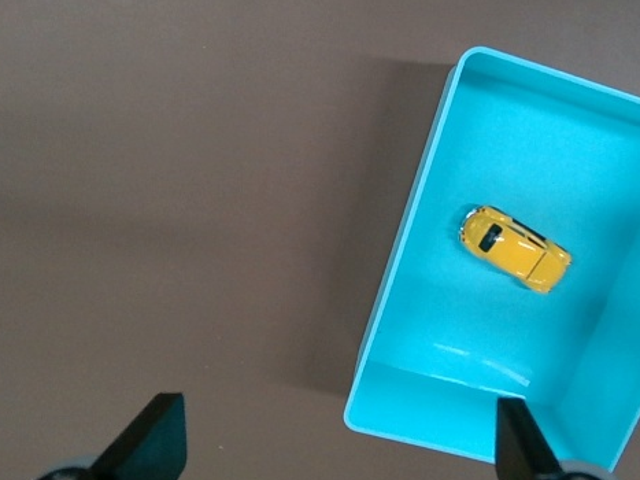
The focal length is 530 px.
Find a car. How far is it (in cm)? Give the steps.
Position in the image: (514, 247)
Edge pixels: (466, 219), (561, 277)
Size in pixels = √((561 − 466)² + (277 − 219)²) = 111 px
Real size ≈ 10.3 cm
Depth = focal length × real size ÷ size in pixels = 530 × 10.3 ÷ 111 = 49.2 cm
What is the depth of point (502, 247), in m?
0.47
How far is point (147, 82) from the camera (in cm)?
46.5
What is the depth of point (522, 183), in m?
0.49
